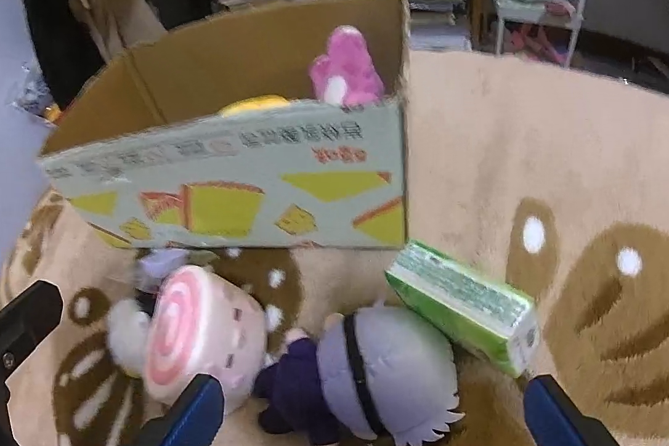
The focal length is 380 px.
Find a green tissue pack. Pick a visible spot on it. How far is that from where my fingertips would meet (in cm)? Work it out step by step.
Where the fingertips would meet: pixel (377, 377), depth ≈ 12.9 cm
Green tissue pack: pixel (486, 317), depth ≈ 15.7 cm
Ahead = object depth - fingertip depth = 15.7 - 12.9 = 2.8 cm
Right of the fingertips ≈ 4.7 cm
Down from the fingertips ≈ -1.7 cm
Distance = sqrt(ahead^2 + right^2 + down^2) = sqrt(2.8^2 + 4.7^2 + (-1.7)^2) = 5.7 cm
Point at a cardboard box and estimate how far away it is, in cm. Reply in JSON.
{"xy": [141, 153], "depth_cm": 16.6}
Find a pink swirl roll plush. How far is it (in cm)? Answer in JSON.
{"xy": [209, 328], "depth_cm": 17.8}
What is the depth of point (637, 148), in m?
0.274
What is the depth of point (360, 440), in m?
0.199
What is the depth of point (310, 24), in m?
0.234
